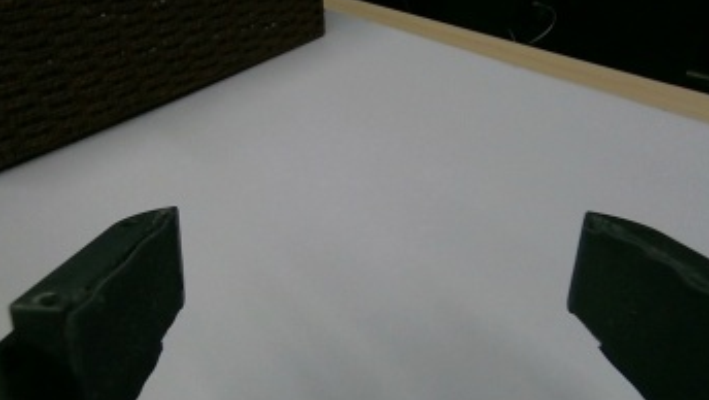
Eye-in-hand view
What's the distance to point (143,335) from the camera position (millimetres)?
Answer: about 76 mm
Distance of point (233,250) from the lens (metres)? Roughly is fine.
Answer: about 0.28 m
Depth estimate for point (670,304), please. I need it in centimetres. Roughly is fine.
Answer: about 8 cm
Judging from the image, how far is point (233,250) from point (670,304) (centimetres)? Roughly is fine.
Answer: about 24 cm
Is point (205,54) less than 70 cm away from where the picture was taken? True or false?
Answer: true
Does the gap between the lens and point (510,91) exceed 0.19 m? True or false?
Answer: true
